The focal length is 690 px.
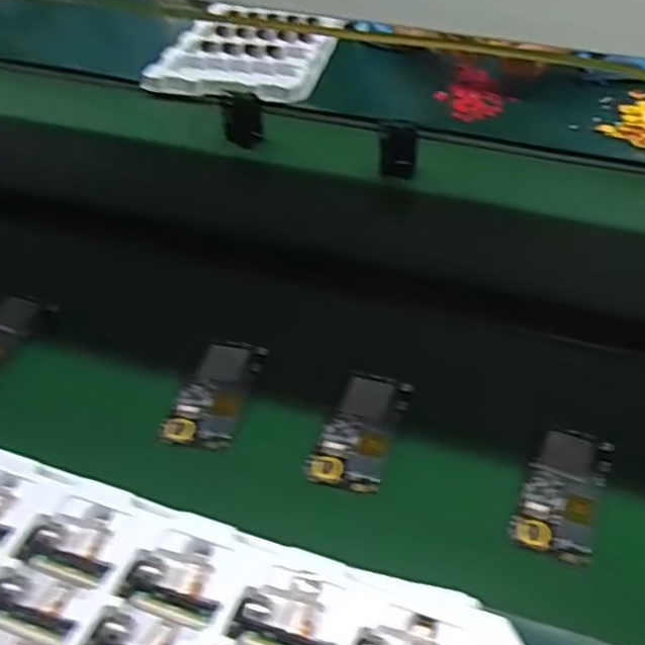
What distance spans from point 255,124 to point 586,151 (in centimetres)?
47.1

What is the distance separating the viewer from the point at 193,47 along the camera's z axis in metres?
1.156

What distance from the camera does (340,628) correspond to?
1.384 feet

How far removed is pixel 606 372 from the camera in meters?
0.660

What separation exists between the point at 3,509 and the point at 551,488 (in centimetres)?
41.3

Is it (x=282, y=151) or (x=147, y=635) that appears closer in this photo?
(x=147, y=635)

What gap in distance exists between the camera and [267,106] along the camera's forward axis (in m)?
0.945

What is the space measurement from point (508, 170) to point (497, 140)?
0.047 m

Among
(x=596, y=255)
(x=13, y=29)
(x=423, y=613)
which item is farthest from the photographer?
(x=13, y=29)

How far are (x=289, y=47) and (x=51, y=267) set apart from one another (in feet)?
1.691

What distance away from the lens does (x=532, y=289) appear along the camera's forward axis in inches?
38.89

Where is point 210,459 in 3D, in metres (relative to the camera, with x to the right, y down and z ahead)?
(-0.127, 0.159, 0.826)

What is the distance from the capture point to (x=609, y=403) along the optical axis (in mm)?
653

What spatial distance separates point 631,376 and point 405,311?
1.377 feet

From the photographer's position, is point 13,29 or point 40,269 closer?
point 40,269

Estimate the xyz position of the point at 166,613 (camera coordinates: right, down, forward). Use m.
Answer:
(-0.096, 0.183, 0.451)

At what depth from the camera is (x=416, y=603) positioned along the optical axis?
42.5cm

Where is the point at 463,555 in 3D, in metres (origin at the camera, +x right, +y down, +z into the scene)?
(0.190, 0.310, 0.909)

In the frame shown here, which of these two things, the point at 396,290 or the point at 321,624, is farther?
the point at 396,290

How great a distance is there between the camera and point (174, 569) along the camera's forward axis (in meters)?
0.469

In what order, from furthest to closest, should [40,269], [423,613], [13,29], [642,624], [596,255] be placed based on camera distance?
[13,29] > [40,269] > [596,255] > [642,624] > [423,613]

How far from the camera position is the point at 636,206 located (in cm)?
90.8

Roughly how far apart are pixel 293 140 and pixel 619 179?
45.7cm
